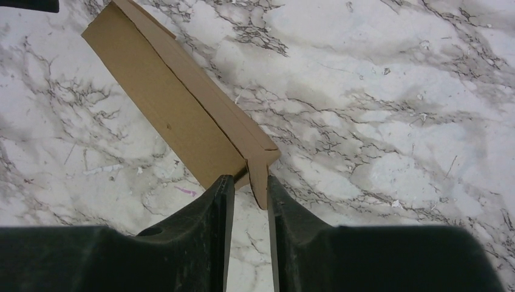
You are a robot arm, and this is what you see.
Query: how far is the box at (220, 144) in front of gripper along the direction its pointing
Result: 0.044 meters
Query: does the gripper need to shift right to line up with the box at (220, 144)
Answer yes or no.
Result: no
